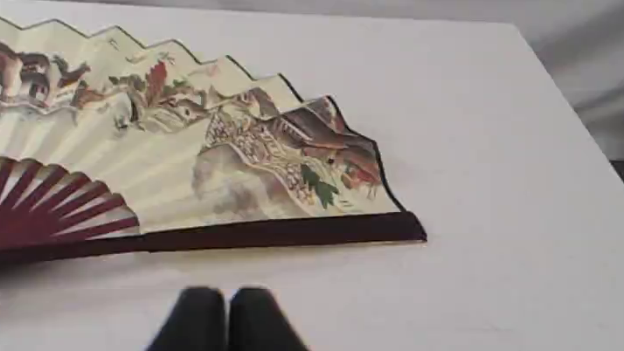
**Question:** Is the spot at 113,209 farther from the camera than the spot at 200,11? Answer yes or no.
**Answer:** no

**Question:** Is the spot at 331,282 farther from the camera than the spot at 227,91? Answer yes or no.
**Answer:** no

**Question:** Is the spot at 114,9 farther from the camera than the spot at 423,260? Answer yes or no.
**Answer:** yes

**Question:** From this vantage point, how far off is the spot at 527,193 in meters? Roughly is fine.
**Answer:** about 0.62 meters

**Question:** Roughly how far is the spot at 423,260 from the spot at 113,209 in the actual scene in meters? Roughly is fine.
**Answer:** about 0.21 meters

